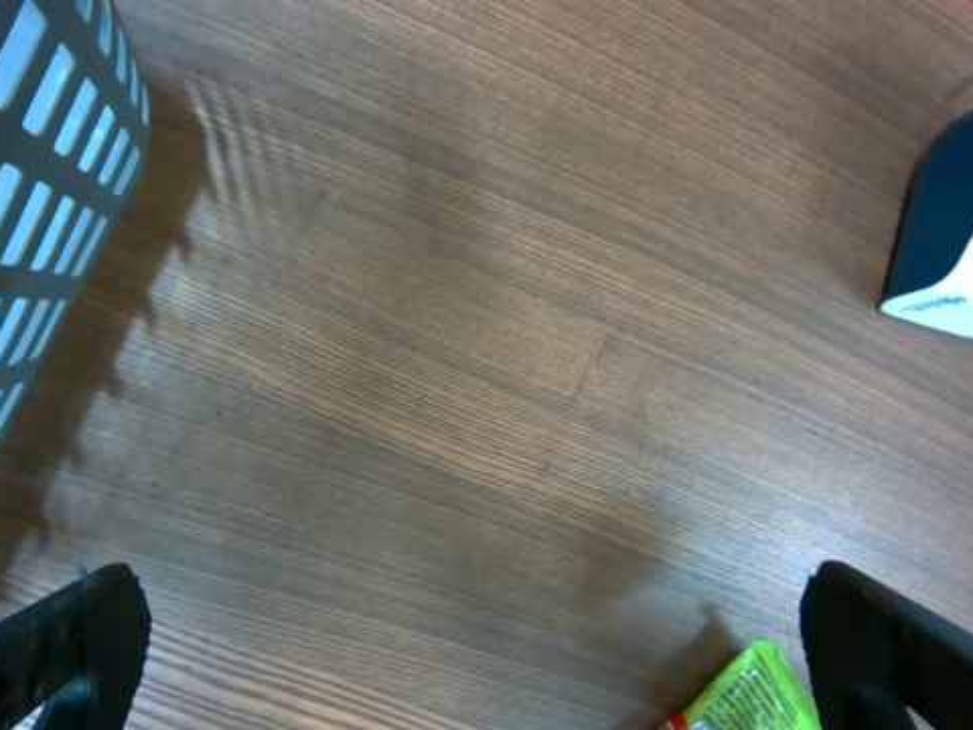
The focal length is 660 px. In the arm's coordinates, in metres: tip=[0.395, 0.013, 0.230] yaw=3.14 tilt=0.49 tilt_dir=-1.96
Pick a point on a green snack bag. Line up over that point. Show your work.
Green snack bag: at (753, 698)
Going straight down, the gripper lands at: (383, 430)
Offset right in the image ≈ 0.200 m
Offset up in the image ≈ -0.150 m
Image right, in the arm's axes = (cos(yaw), sin(yaw)) = (cos(3.14), sin(3.14)) = (-1.000, 0.002)
Image up, in the arm's axes = (-sin(yaw), cos(yaw)) = (-0.002, -1.000)
Move = offset right · image right + offset up · image up = 0.200 · (-1.000, 0.002) + (-0.150) · (-0.002, -1.000) = (-0.200, 0.150) m
Goal = tip + move = (0.395, 0.013) + (-0.200, 0.150) = (0.195, 0.163) m
Distance to move = √((-0.200)² + 0.150²) = 0.250 m
Already lined up (within 0.02 m)? 0.250 ≥ 0.02, so no
